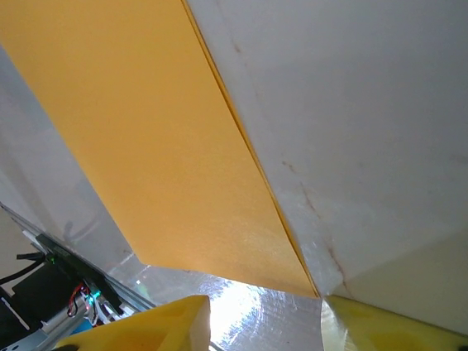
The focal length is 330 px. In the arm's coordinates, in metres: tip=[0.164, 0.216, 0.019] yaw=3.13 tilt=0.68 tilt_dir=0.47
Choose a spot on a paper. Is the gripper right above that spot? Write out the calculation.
Paper: pixel (117, 68)
Going straight down, the gripper lands at: (287, 285)
Offset right in the picture ≈ -0.058 m
Offset up in the picture ≈ 0.053 m
Picture right, in the arm's axes = (cos(yaw), sin(yaw)) = (cos(3.13), sin(3.13)) = (-1.000, 0.012)
Picture up, in the arm's axes = (-sin(yaw), cos(yaw)) = (-0.012, -1.000)
Move = offset right × picture right + offset up × picture up = -0.058 × (-1.000, 0.012) + 0.053 × (-0.012, -1.000) = (0.057, -0.054) m
New position = tip + move = (0.164, 0.216) + (0.057, -0.054) = (0.221, 0.162) m
Length of the move = √(0.057² + (-0.054)²) = 0.079 m
Lined up (within 0.02 m)? 0.079 ≥ 0.02, so no
